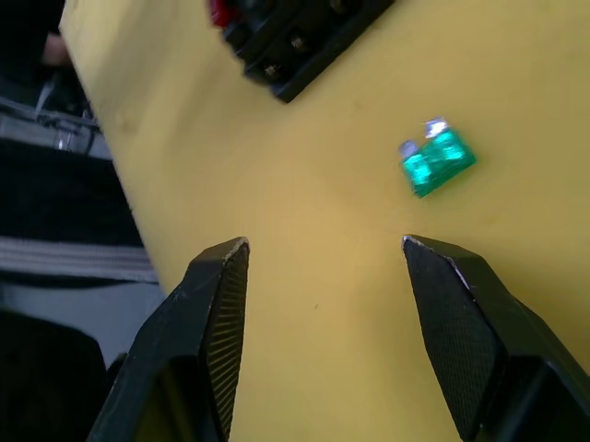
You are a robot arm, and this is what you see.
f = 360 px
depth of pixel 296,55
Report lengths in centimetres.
14.7
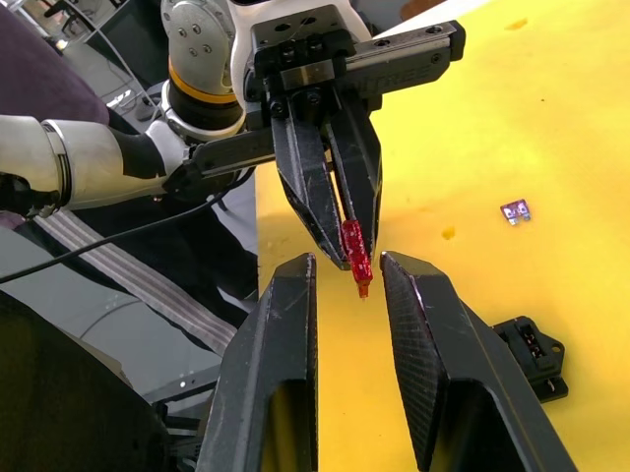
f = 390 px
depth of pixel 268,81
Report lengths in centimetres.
15.2
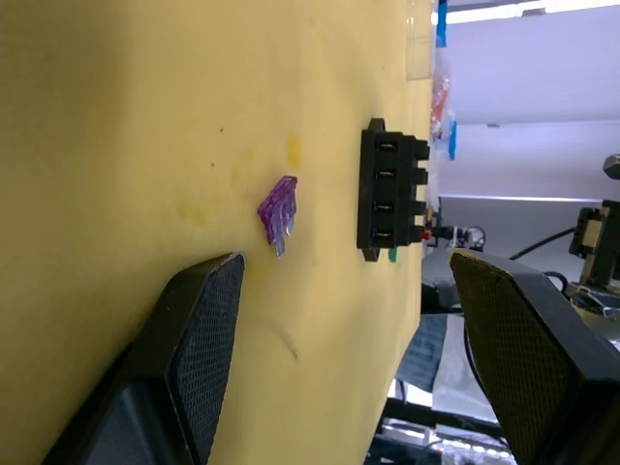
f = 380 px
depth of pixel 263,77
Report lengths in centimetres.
11.0
